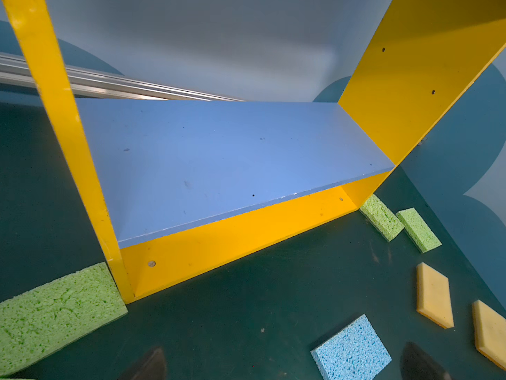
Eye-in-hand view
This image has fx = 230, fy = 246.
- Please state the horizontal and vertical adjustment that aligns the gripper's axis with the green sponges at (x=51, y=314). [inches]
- Go 10.0 in to the left and 4.6 in down.
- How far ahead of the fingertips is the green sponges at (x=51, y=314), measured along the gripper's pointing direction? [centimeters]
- I'd say 12.9 cm.
